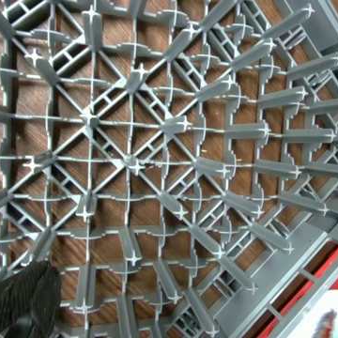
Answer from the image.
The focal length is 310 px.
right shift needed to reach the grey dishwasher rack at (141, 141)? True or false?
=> false
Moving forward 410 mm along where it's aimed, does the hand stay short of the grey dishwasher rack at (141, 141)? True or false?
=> false
